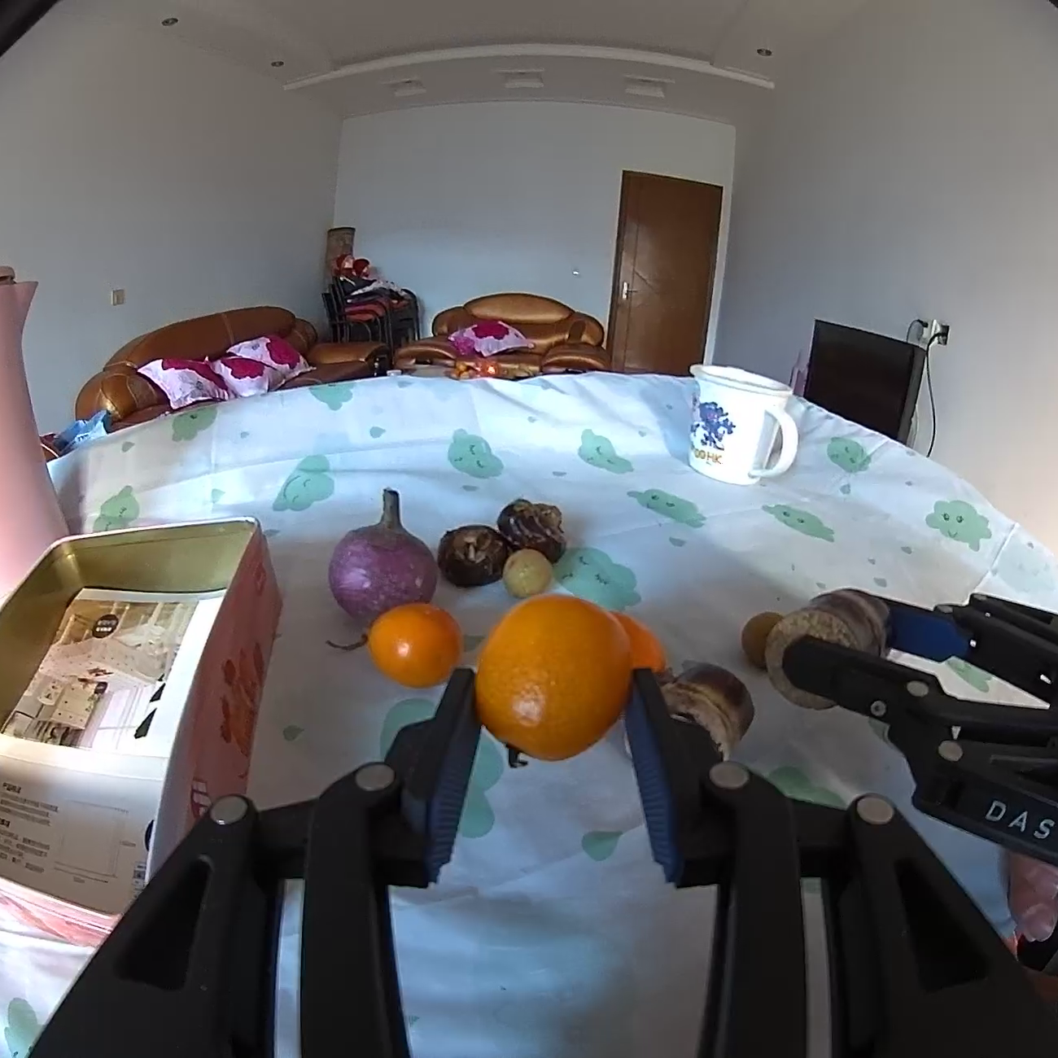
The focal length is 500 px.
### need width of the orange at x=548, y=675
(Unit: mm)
35

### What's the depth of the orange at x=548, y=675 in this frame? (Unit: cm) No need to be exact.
10

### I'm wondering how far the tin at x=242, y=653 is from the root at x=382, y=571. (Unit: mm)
70

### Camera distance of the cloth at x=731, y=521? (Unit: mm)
360

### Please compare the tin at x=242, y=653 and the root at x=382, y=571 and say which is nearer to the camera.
tin

